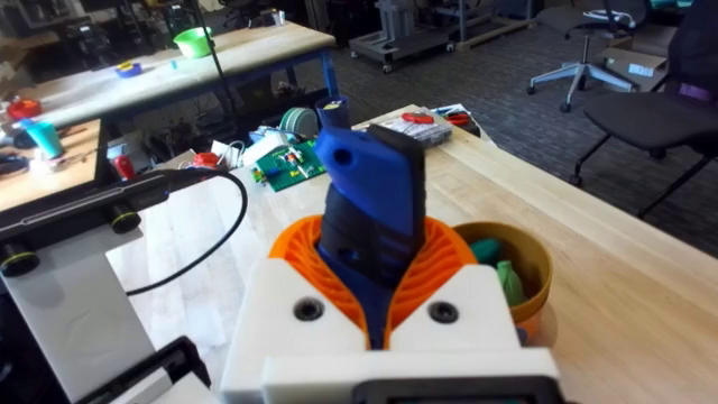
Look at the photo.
The distance from the camera to the point at (184,194) is 86.4 cm.
The distance from the camera to the point at (568,379) is 43.1 cm.
The direct distance between the point at (184,194) and the point at (568,379) works out to 76.0 cm.
